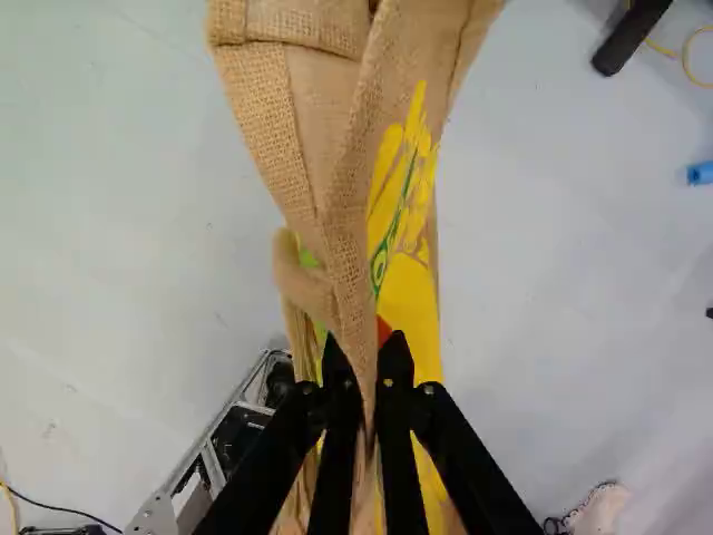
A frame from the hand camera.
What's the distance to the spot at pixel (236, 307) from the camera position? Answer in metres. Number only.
0.839

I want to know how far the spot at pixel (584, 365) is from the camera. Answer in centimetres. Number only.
86.1

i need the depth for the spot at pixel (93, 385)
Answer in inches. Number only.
35.8

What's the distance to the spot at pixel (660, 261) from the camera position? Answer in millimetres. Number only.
764

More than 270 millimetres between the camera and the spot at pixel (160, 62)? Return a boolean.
true

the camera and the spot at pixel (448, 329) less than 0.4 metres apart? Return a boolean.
false

